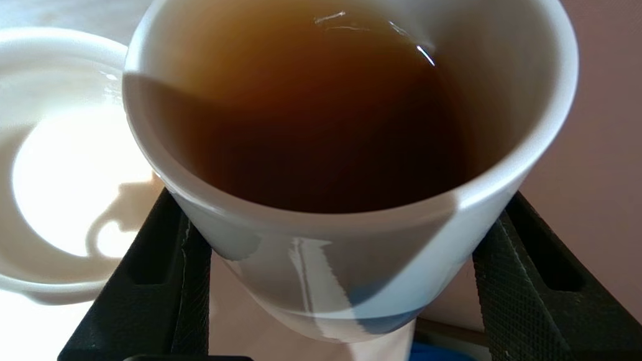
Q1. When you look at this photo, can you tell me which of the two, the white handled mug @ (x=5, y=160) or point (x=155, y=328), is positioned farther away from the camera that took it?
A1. the white handled mug @ (x=5, y=160)

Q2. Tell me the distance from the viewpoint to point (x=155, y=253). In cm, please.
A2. 7.8 cm

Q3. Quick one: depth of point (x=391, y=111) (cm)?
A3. 10.9 cm

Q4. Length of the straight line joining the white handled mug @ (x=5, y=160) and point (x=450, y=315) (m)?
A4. 0.588 m

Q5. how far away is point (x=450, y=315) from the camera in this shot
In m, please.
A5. 0.609 m

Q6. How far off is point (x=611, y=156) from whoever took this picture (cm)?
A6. 29.4 cm

